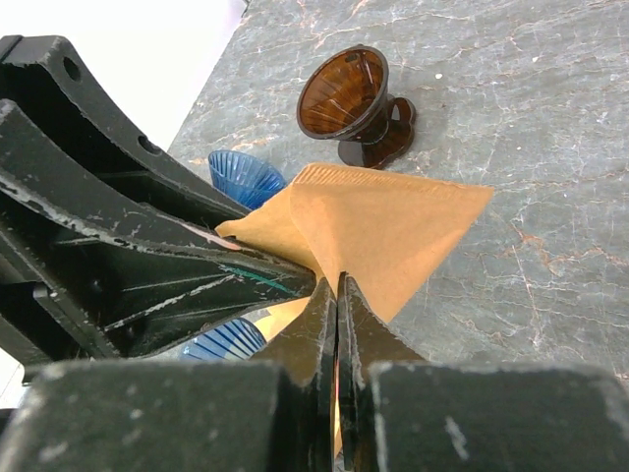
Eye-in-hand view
The spot at (443,298) and the brown dripper at (350,92) are 0.24 m apart.
Of the spot at (124,107) and the brown dripper at (350,92), the camera is farther from the spot at (124,107).
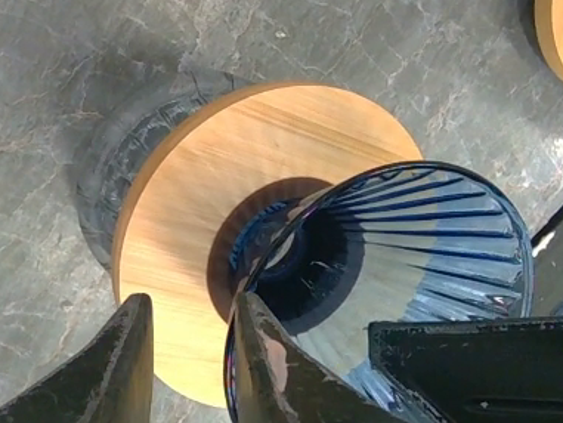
The wooden disc at (215,176) and the spot at (469,383) are 0.10 m apart.
Of the spot at (432,370) and the spot at (216,2), the camera is farther from the spot at (216,2).
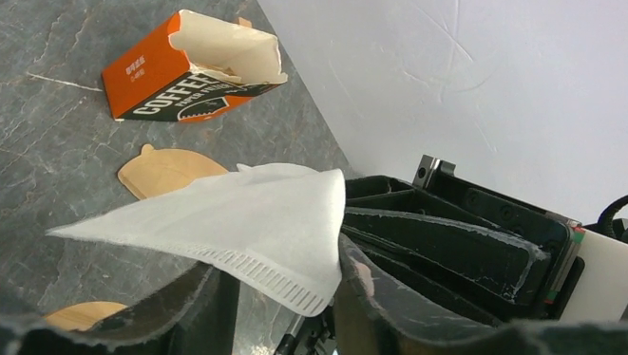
The spot at (196,7) and the spot at (341,34) are 0.25 m apart.
Of the open orange coffee-filter box at (183,65) and the white paper coffee filter at (240,222), the camera is farther from the open orange coffee-filter box.
